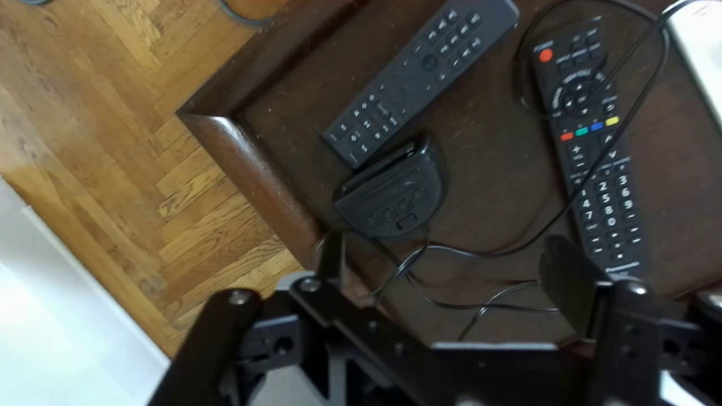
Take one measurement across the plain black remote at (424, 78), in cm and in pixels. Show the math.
True size ~ 4.5 cm
Edges: (399, 51), (439, 94)
Size in pixels = sqrt((439 - 399)**2 + (94 - 51)**2) = 59 px
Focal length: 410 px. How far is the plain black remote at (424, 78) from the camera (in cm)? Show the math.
Depth = focal length * true size / size in pixels = 410 * 4.5 / 59 = 31.3 cm
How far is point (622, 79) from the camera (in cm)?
31.6
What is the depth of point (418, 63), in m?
0.318
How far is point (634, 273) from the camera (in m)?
0.354
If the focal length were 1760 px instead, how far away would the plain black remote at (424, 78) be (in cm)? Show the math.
Depth = focal length * true size / size in pixels = 1760 * 4.5 / 59 = 134.2 cm
